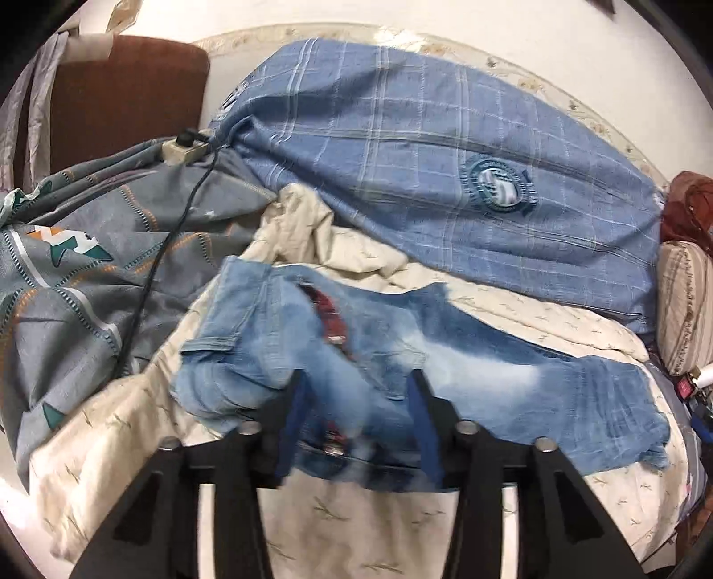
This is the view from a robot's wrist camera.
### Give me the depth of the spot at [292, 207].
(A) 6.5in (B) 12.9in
B

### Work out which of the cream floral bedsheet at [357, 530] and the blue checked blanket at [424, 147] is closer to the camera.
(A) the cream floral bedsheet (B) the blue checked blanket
A

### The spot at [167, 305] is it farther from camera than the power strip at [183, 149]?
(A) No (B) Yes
A

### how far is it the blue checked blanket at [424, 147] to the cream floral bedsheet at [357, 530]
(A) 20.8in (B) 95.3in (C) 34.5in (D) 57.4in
A

